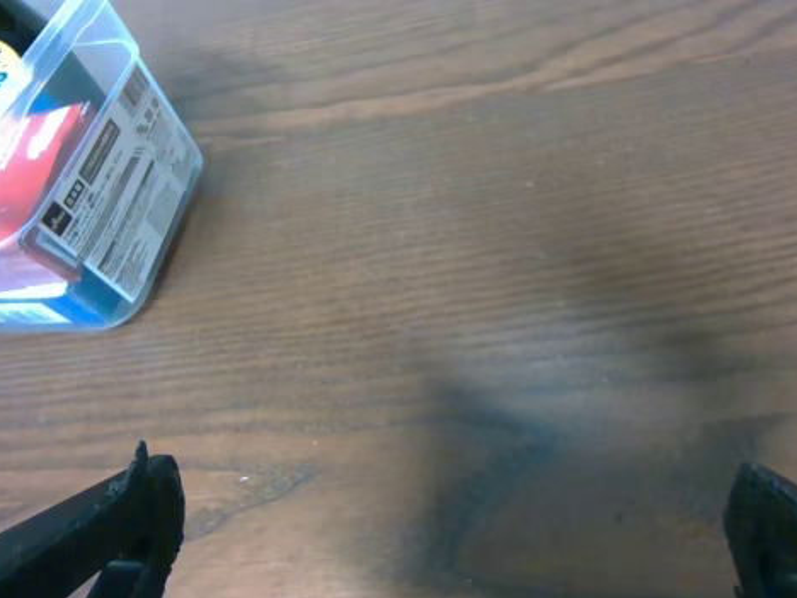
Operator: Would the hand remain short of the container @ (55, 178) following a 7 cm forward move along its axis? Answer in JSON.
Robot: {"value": true}
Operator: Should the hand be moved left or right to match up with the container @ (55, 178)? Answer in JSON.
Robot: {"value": "left"}
